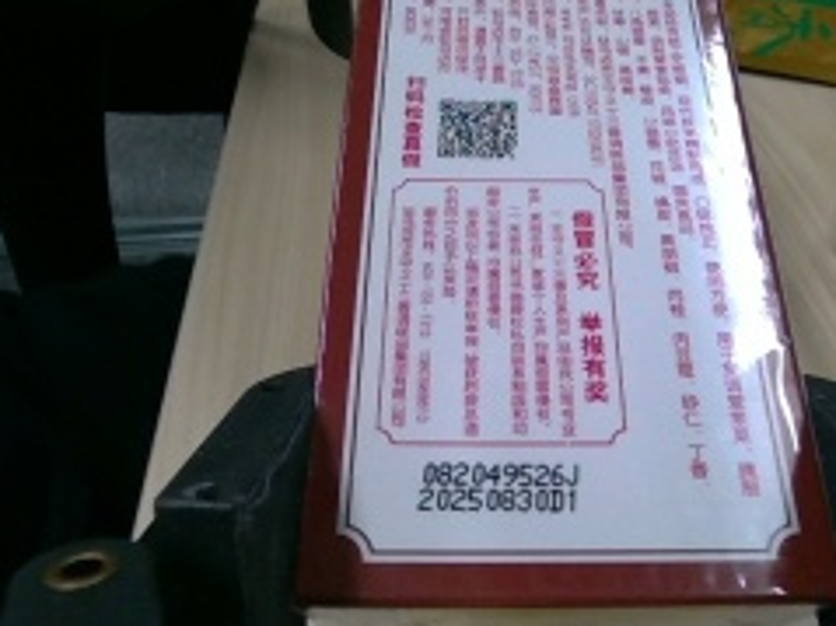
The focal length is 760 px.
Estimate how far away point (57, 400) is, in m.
0.299
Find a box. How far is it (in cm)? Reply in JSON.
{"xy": [564, 477], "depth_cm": 7.5}
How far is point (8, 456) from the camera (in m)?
0.266
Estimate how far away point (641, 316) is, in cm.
8.5
